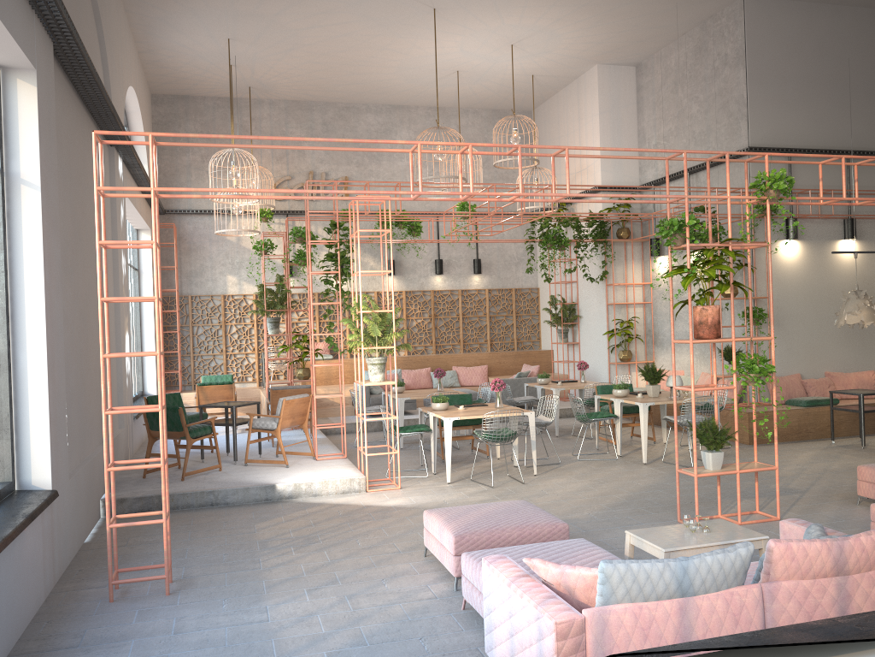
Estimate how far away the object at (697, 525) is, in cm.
547.3
